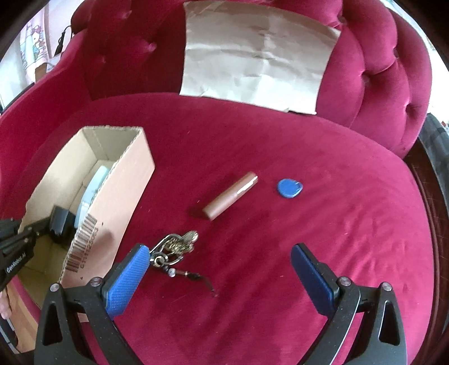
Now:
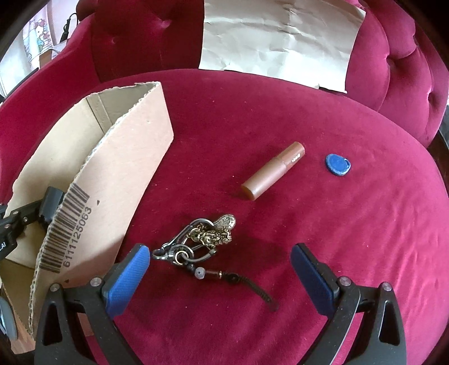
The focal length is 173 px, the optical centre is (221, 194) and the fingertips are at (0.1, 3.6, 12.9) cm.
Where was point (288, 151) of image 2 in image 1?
[241, 181]
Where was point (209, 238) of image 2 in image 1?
[178, 248]
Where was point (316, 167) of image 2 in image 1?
[268, 191]
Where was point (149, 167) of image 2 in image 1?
[135, 195]
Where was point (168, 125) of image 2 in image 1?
[150, 161]
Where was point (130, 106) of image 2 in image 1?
[120, 150]
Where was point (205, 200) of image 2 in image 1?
[176, 220]
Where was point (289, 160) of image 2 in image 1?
[241, 189]
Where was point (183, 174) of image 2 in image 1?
[160, 200]
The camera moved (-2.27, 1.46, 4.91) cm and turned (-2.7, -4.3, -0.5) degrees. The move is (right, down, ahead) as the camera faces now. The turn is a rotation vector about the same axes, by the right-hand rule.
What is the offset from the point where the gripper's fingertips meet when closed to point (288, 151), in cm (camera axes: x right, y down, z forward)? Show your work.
In image 1: (241, 181)
Lens distortion: too large to triangulate
Depth by eye ≈ 14.5 cm
Right of the camera ≈ 6.0 cm
Down from the camera ≈ -3.9 cm
From the fingertips = (right, down, depth) - fingertips = (6.0, -3.9, 14.5) - (0.1, 3.6, 12.9) = (5.9, -7.5, 1.6) cm
Is that point where the fingertips would close? no
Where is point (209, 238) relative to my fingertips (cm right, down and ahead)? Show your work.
In image 1: (178, 248)
Lens distortion: too large to triangulate
Depth by eye ≈ 11.6 cm
Right of the camera = (x - centre x) × depth / focal length = (209 - 221) × 11.6 / 173 = -0.8 cm
Down from the camera = (y - centre y) × depth / focal length = (238 - 194) × 11.6 / 173 = 3.0 cm
From the fingertips = (right, down, depth) - fingertips = (-0.8, 3.0, 11.6) - (0.1, 3.6, 12.9) = (-0.9, -0.6, -1.3) cm
Is that point where the fingertips would close? yes
